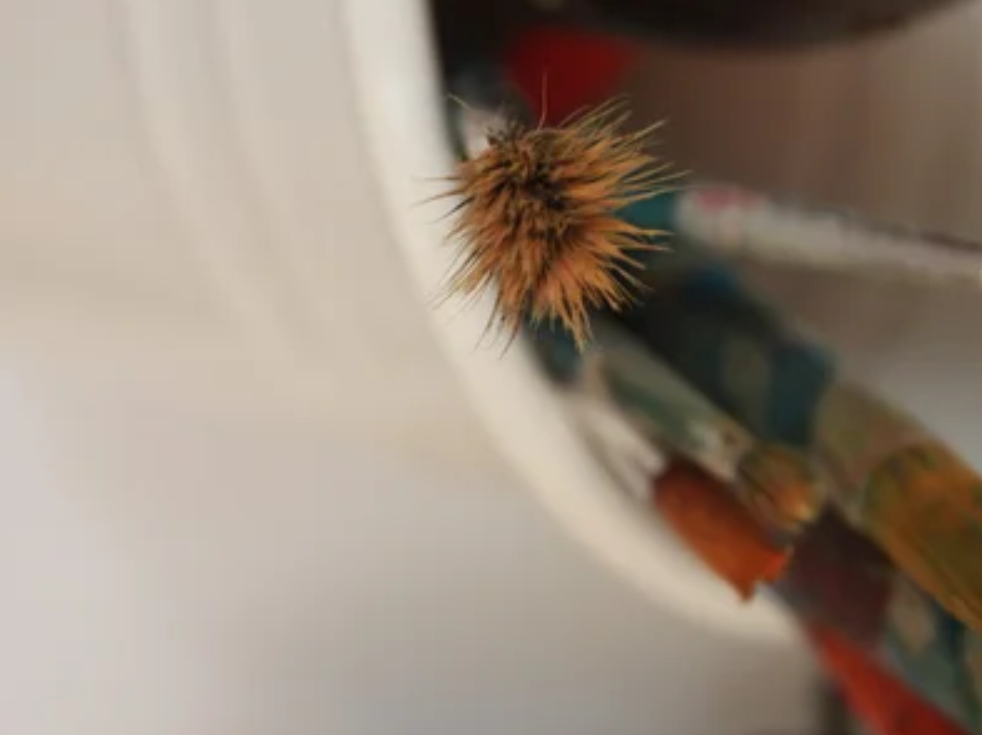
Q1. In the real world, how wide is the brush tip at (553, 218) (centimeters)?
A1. 2.4 centimeters wide.

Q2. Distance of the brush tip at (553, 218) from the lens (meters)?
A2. 0.211 meters, roughly.

